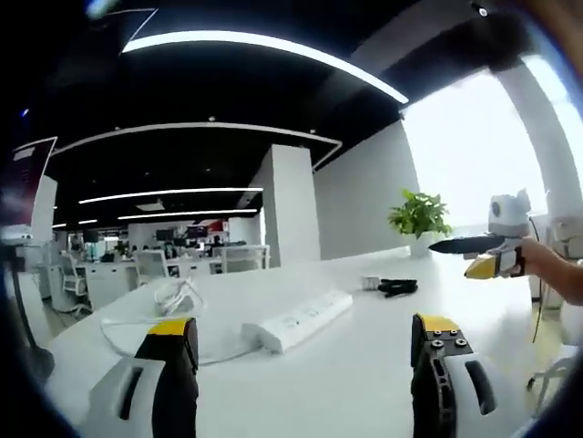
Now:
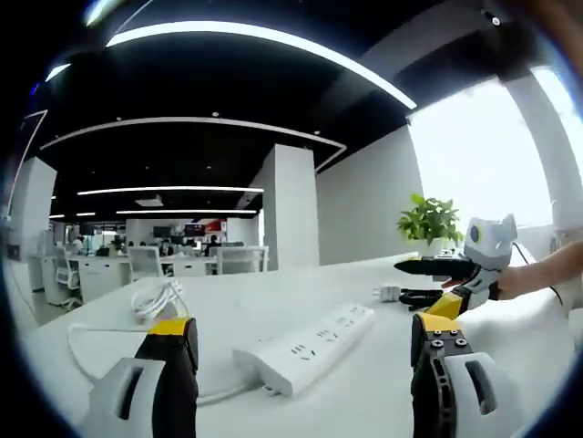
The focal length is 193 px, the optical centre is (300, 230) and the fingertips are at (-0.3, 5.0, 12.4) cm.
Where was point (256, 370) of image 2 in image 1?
[258, 336]
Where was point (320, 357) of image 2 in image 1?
[304, 325]
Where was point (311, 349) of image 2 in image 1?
[297, 320]
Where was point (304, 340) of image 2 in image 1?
[293, 314]
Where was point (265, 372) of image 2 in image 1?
[264, 336]
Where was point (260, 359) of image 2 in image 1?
[261, 326]
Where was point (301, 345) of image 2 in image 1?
[290, 317]
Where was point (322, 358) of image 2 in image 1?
[306, 326]
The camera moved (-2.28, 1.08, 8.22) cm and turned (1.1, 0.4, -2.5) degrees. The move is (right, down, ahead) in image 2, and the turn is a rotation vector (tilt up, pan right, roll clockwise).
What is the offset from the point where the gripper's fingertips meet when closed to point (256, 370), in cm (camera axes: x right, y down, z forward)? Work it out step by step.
Match in image 1: (258, 336)
Lens distortion: too large to triangulate
Estimated depth ≈ 15.1 cm
Right of the camera ≈ -4.4 cm
Down from the camera ≈ 14.0 cm
Offset = (right, down, depth) - fingertips = (-4.4, 14.0, 15.1) - (-0.3, 5.0, 12.4) = (-4.1, 9.0, 2.7) cm
Between the fingers? no
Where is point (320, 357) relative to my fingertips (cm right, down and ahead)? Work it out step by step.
Match in image 1: (304, 325)
Lens distortion: too large to triangulate
Estimated depth ≈ 16.5 cm
Right of the camera ≈ 2.0 cm
Down from the camera ≈ 12.9 cm
Offset = (right, down, depth) - fingertips = (2.0, 12.9, 16.5) - (-0.3, 5.0, 12.4) = (2.3, 7.9, 4.1) cm
Between the fingers? no
